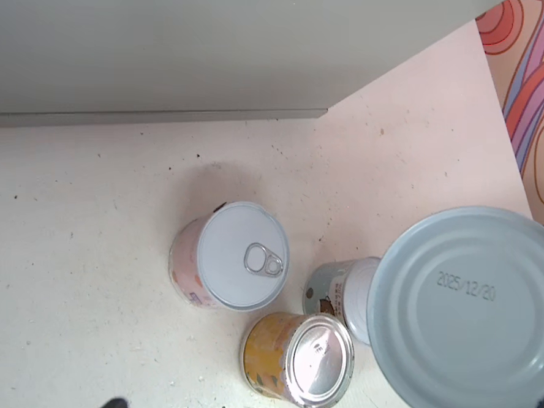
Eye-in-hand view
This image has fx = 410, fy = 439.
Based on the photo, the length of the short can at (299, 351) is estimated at 92 millimeters.
